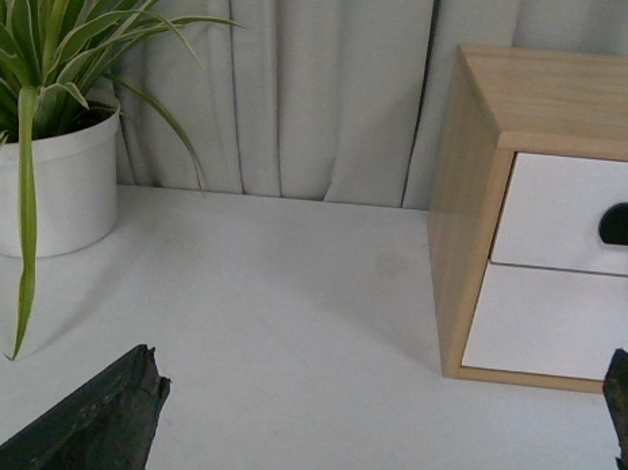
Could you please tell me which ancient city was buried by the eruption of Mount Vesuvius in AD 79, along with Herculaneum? Pompeii.
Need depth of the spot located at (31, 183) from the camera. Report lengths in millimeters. Around 414mm
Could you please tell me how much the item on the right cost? I'm afraid its price can't be told from the photo.
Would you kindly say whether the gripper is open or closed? It's open.
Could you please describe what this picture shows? A gripper's two dark jaws face a white surface with a leafy green plant in a white pot on the left, a wooden cabinet with white drawer fronts on the right, and a pale curtain behind.
